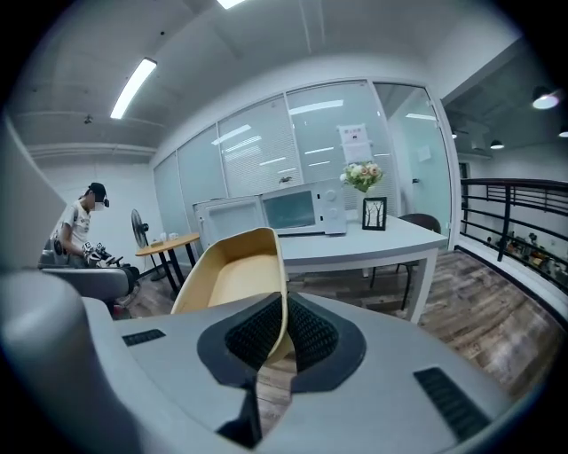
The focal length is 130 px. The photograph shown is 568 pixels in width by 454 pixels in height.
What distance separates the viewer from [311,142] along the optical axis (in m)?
1.406

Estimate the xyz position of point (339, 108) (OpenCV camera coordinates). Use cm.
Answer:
(64.9, -140.1, 122.2)

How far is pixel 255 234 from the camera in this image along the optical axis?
187 millimetres

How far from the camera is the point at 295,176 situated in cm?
154.2

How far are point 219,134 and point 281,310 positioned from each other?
2.363 metres

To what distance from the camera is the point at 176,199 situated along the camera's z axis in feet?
7.187

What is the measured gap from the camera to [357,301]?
100.8 cm

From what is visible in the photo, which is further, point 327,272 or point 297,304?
point 327,272

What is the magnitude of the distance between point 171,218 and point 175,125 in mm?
1944

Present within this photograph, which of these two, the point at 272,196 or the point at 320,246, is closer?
the point at 320,246

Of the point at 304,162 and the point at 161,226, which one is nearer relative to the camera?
the point at 304,162

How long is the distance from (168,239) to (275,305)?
2.314 m

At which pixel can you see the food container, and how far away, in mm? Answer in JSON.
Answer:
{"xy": [233, 275], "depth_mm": 170}

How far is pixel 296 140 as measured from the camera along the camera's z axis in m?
1.444

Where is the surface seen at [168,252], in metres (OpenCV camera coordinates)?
(-1.408, 0.315, 1.305)

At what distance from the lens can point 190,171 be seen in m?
1.955

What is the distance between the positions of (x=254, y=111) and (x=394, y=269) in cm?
267.6

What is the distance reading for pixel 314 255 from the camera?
0.436m
